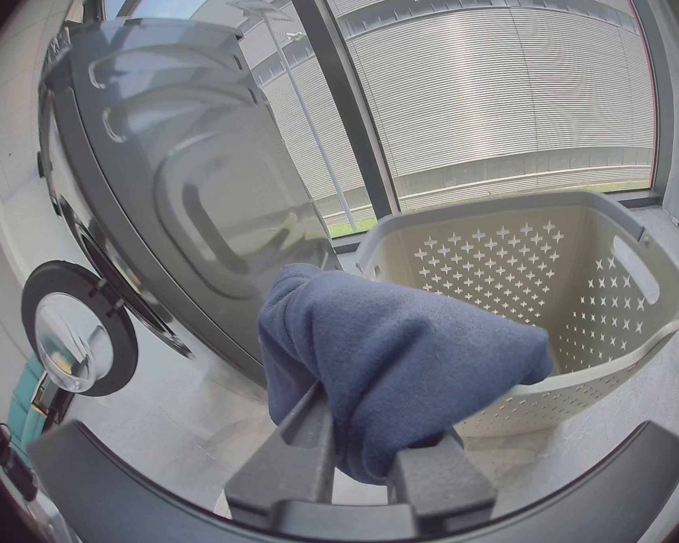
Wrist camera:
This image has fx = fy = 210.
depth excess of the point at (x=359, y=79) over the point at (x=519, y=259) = 22.9 centimeters
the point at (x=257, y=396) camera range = 46.4 centimeters
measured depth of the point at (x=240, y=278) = 30.0 centimeters
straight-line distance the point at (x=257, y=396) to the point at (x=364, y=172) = 73.0 centimeters
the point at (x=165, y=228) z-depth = 20.3 centimeters
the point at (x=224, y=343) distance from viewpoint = 26.4 centimeters
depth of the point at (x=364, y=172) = 64.7 centimeters
